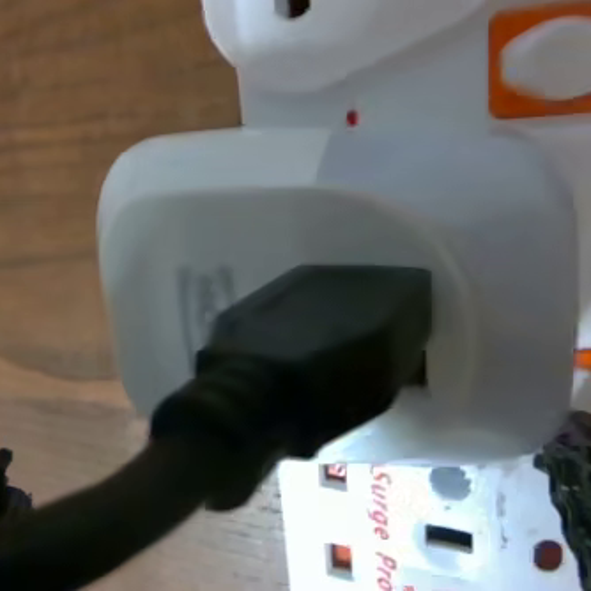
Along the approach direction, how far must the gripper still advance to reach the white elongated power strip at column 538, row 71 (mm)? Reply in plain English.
The remaining forward travel before the fingers are even with the white elongated power strip at column 538, row 71 is 17 millimeters.

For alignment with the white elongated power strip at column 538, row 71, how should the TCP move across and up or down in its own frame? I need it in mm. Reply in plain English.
The alignment correction needed for the white elongated power strip at column 538, row 71 in the end effector's frame is 42 millimeters right and 63 millimeters up.

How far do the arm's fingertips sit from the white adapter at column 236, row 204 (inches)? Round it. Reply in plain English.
Distance from the claw tips to the white adapter at column 236, row 204 is estimated at 2 inches.

